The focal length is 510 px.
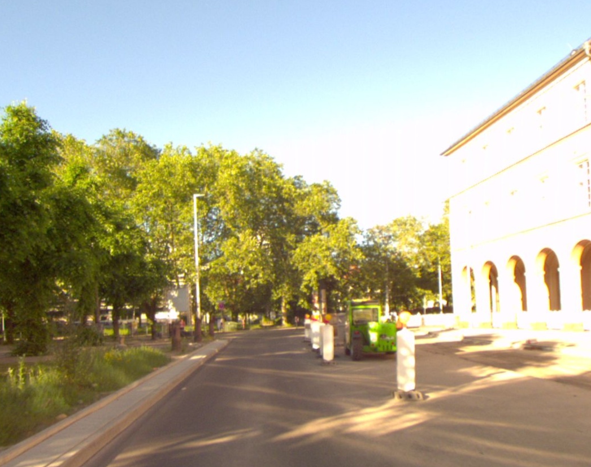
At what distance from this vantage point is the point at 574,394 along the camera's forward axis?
9407mm

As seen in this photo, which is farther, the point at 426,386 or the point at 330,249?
the point at 330,249

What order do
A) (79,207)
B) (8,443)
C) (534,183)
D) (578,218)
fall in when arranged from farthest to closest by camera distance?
(534,183), (578,218), (79,207), (8,443)

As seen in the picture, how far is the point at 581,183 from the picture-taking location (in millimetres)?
27508

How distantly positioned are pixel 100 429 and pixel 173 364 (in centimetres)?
806

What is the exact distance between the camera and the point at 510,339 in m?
25.9

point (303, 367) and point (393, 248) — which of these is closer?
point (303, 367)

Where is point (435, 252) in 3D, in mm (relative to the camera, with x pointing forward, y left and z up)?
(57254, -15014, -2354)

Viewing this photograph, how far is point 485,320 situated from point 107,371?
30.7 meters

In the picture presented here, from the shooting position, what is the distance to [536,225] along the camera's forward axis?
30274 mm

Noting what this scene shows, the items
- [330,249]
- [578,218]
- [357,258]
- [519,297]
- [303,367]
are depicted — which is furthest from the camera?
[357,258]

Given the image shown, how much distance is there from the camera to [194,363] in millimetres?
15328

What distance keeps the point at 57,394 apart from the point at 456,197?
3648 cm

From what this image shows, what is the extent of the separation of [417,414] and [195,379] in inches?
265

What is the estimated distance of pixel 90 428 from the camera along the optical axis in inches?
261

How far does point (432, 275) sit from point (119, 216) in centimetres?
4969

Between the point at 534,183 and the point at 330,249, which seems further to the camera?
the point at 330,249

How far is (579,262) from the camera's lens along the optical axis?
27472mm

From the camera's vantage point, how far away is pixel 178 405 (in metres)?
9.04

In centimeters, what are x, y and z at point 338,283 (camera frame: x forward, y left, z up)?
(5926, -479, -591)

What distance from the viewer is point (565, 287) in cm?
2759

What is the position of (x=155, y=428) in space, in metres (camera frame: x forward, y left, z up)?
(7.17, 2.09, -2.89)

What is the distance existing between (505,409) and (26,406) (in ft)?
24.3
